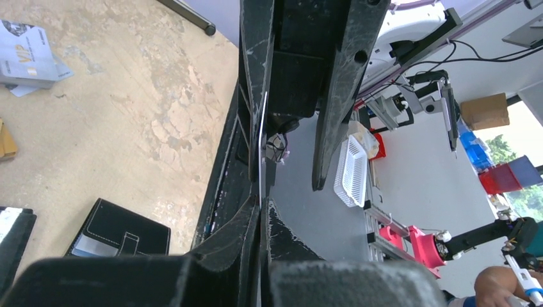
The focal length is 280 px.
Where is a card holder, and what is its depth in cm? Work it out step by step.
Location: (121, 229)
Opposite edges: (82, 226), (170, 230)
Span in the image = sqrt((170 - 82)^2 + (230 - 226)^2) = 88 px
Real span ≈ 11.2 cm
Distance = focal length * real span / span in the image = 280 * 11.2 / 88 = 35.6 cm
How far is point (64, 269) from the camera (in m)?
0.032
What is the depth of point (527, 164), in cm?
219.4
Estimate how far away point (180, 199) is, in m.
0.454
